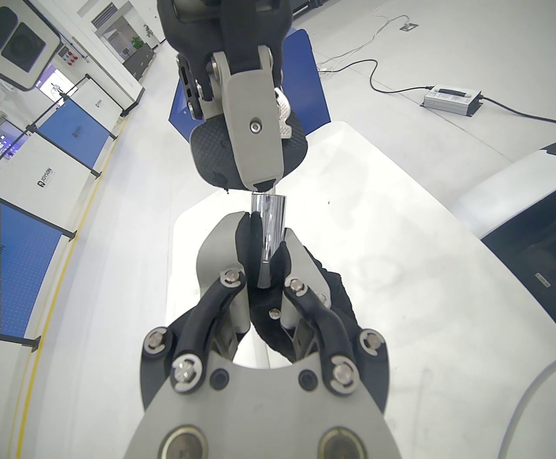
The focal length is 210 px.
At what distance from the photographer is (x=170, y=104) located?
12.246 feet

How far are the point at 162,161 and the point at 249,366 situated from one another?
9.338 ft

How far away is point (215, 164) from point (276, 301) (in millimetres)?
78

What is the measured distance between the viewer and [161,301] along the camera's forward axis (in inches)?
54.95

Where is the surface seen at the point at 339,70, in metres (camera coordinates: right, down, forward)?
(0.673, -1.491, 1.832)

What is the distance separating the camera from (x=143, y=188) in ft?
8.04

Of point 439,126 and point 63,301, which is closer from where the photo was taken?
point 439,126

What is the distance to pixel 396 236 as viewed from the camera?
34.9 centimetres

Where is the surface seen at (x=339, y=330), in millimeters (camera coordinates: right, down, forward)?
(25, 33, 70)

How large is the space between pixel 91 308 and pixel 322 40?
3.69 metres

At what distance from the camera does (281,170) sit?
3.94 inches

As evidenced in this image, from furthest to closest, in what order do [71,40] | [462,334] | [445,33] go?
[71,40] > [445,33] > [462,334]

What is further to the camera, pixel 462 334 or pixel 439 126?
pixel 439 126

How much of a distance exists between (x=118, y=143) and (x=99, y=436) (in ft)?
16.09

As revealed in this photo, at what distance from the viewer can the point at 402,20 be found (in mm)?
1767

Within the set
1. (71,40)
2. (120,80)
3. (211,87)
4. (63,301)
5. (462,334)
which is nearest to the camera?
(211,87)

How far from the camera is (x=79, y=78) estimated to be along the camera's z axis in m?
4.17

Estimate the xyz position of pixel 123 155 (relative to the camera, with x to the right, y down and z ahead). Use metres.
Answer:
(-2.523, -1.364, 3.564)

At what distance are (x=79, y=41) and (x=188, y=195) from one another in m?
5.02

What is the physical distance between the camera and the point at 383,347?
0.07 metres

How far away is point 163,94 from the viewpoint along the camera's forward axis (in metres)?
4.42

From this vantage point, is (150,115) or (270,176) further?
(150,115)

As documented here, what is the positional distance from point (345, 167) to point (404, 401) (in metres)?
0.43
